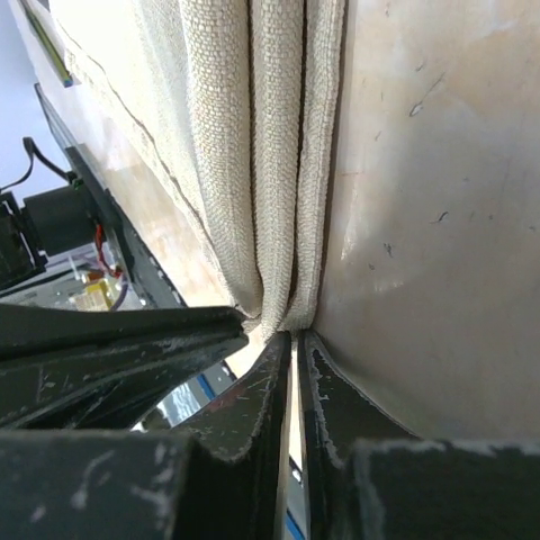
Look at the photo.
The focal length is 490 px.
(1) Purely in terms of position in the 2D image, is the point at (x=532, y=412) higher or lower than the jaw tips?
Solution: lower
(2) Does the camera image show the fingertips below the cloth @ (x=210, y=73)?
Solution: yes
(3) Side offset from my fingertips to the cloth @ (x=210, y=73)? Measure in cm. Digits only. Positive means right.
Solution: -1.5
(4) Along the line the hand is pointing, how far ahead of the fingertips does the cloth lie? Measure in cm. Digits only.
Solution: 0.8
